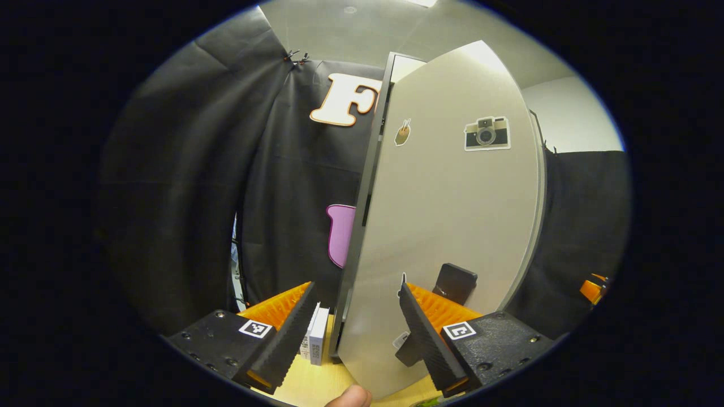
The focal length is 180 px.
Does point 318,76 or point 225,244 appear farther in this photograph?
point 318,76

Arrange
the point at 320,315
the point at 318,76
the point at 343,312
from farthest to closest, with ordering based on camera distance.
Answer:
the point at 318,76 > the point at 320,315 > the point at 343,312

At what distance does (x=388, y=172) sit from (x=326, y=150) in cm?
44.3

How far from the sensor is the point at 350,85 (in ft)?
1.939

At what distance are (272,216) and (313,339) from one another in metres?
0.507

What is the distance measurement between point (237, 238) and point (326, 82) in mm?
820

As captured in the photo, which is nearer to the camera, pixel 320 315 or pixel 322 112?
pixel 320 315

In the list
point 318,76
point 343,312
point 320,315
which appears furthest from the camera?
point 318,76

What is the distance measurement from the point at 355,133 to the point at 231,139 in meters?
0.445

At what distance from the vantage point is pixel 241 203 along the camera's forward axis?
58.2 centimetres

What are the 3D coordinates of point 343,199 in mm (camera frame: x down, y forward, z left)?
(-28, 670, 65)

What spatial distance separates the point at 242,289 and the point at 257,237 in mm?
318

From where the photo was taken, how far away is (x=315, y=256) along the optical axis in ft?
2.276

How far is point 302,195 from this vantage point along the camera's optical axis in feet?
2.154

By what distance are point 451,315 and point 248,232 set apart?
0.714 metres

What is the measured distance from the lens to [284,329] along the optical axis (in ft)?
0.228

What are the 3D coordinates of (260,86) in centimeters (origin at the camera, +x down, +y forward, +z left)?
(-49.5, 43.6, 36.4)

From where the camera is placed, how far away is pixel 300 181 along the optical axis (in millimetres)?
648

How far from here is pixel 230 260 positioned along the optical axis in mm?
548

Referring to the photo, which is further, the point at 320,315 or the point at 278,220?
the point at 278,220

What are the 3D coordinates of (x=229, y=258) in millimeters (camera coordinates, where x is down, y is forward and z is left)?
(224, 530, 502)

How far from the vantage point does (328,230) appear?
0.690 metres

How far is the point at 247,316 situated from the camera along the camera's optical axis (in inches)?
2.92
